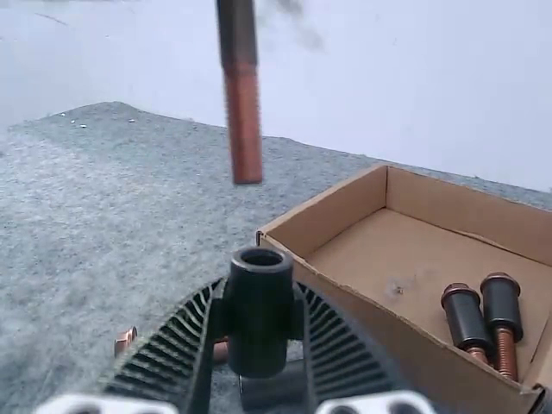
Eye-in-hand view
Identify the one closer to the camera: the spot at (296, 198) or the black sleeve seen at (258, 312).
It looks like the black sleeve seen at (258, 312) is nearer.
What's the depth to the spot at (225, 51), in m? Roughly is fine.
The depth is 0.08 meters.
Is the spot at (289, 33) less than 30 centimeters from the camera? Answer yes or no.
no
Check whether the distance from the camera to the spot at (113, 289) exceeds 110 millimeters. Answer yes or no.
yes
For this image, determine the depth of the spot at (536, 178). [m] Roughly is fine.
Approximately 0.39 meters.
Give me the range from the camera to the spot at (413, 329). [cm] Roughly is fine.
17 centimeters, roughly.
